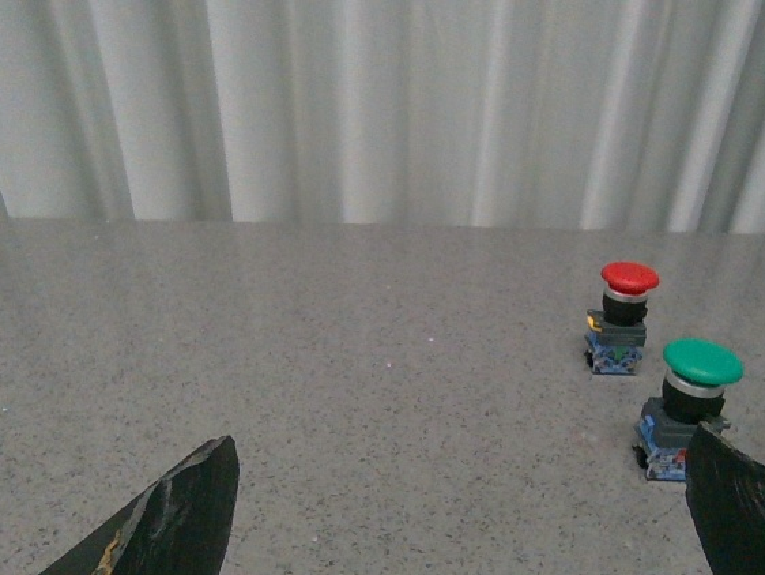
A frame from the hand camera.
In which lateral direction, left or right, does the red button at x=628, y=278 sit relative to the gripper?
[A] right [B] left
[A] right
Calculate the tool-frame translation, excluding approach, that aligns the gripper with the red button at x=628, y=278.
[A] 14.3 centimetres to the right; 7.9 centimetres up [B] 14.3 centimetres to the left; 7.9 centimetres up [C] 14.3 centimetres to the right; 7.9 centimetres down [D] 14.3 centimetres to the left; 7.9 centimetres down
[C] 14.3 centimetres to the right; 7.9 centimetres down
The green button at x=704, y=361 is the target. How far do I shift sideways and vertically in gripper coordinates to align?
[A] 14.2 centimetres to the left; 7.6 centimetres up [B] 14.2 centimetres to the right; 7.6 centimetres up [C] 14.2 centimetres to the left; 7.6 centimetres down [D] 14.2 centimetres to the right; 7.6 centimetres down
[D] 14.2 centimetres to the right; 7.6 centimetres down
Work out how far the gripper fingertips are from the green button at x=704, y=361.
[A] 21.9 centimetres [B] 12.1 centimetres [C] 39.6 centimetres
[A] 21.9 centimetres
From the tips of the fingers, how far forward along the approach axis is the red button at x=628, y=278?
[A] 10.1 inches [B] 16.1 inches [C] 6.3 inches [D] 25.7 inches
[A] 10.1 inches
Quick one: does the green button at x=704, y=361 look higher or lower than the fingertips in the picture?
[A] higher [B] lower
[A] higher
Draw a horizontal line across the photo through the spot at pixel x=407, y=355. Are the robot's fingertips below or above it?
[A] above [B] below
[B] below
